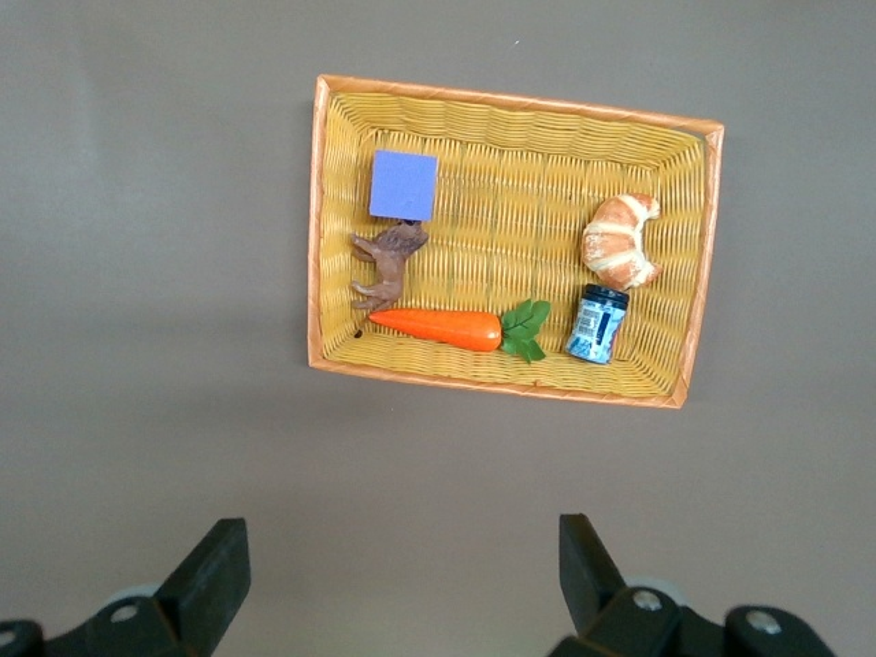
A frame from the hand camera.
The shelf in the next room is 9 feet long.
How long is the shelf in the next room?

9 feet

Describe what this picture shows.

A wicker basket on a grey surface holds a blue block, a brown animal figurine, a carrot, a croissant and a small container with a dark lid, with two black gripper fingers at the bottom of the view.

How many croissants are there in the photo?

There is one croissant.

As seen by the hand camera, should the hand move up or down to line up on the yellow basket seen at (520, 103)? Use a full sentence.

To aim directly at the yellow basket seen at (520, 103), the end effector must shift, in its own camera frame, up.

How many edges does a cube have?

A cube has twelve edges.

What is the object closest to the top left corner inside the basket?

It is a plain blue block with a rectangular face.

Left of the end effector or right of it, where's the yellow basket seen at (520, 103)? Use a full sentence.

Aligning the TCP with the yellow basket seen at (520, 103) requires a shift to the right.

